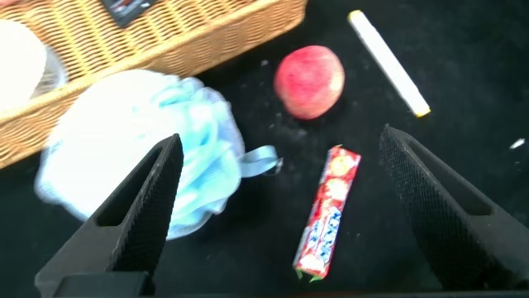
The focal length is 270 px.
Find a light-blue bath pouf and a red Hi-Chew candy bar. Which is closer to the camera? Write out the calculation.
Light-blue bath pouf: pixel (124, 157), depth ≈ 17.8 cm
Red Hi-Chew candy bar: pixel (329, 210), depth ≈ 26.0 cm
Comparison: 17.8 < 26.0
Closer to the camera: light-blue bath pouf
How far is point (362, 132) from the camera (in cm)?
30.5
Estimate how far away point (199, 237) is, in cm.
26.1
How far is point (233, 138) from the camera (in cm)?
22.0
